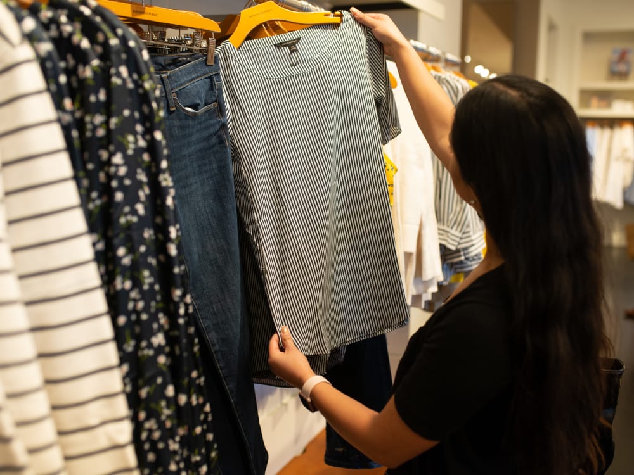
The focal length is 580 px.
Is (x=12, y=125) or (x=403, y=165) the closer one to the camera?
(x=12, y=125)

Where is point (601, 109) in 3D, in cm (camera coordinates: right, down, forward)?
(303, -136, 613)

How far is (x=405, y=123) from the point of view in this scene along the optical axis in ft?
5.73

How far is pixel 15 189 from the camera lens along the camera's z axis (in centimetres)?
61

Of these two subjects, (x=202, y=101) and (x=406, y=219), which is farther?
(x=406, y=219)

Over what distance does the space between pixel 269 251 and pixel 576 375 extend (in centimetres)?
56

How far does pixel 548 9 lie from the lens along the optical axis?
4711 mm

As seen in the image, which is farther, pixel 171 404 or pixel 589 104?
pixel 589 104

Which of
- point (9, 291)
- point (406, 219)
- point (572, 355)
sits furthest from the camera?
point (406, 219)

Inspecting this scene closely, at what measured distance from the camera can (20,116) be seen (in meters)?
0.60

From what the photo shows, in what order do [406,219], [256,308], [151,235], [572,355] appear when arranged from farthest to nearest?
[406,219]
[256,308]
[572,355]
[151,235]

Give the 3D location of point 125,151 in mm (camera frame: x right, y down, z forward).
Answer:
(-241, -108, 726)

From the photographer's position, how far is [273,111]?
1092 mm

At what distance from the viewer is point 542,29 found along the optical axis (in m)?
4.38

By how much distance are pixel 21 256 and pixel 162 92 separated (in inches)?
16.6

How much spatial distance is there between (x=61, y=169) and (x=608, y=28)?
22.6 ft

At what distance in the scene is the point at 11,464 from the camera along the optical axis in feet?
1.76

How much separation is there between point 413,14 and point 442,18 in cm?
13

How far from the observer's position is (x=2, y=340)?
0.56 m

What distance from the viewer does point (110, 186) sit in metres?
0.73

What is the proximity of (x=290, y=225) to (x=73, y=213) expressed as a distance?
518 millimetres

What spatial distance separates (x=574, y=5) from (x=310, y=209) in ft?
20.5

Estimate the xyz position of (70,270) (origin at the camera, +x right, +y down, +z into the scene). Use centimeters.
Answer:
(-27, 4, 63)
